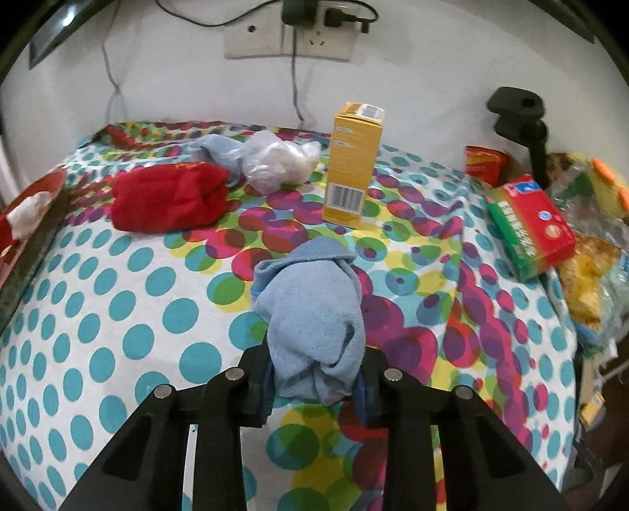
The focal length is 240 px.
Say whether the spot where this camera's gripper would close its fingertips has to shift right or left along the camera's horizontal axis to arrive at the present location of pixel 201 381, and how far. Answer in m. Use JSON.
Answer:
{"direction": "left", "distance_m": 0.060}

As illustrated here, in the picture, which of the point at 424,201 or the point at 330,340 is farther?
the point at 424,201

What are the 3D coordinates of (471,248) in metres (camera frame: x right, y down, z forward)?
(0.145, -0.017, 0.188)

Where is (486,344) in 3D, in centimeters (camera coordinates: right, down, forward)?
(12.0, 5.4, 13.0)

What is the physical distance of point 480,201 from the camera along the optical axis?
246mm

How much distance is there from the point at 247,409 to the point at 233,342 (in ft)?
0.21

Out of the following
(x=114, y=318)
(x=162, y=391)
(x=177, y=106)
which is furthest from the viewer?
(x=177, y=106)

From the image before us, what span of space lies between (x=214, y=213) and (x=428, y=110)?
0.29 meters

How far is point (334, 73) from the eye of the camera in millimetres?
236

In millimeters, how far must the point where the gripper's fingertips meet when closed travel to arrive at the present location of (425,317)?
65

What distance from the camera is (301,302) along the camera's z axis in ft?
0.30

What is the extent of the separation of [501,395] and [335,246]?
0.486 feet

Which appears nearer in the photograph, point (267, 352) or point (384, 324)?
point (267, 352)

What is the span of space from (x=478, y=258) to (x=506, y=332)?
7.4 centimetres

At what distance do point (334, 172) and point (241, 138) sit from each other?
188 millimetres

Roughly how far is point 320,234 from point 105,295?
0.567 ft

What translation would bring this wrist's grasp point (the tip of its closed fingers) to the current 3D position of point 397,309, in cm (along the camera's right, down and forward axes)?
(5.1, -1.0, 1.4)

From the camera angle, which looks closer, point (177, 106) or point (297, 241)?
point (297, 241)

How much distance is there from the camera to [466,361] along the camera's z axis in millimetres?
123

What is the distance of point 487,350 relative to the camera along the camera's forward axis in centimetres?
12.7

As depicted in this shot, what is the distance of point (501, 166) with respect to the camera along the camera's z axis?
251 millimetres

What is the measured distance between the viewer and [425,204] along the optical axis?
222 millimetres

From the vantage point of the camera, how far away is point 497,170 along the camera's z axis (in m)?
0.26

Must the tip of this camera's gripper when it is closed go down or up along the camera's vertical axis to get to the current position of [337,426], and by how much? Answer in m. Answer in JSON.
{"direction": "down", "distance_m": 0.041}

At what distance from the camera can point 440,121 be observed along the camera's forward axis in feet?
0.83

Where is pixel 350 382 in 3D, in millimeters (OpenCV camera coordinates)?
(14, 45, 85)

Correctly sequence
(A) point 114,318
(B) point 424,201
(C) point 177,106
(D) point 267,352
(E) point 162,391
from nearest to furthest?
(E) point 162,391 < (D) point 267,352 < (A) point 114,318 < (B) point 424,201 < (C) point 177,106
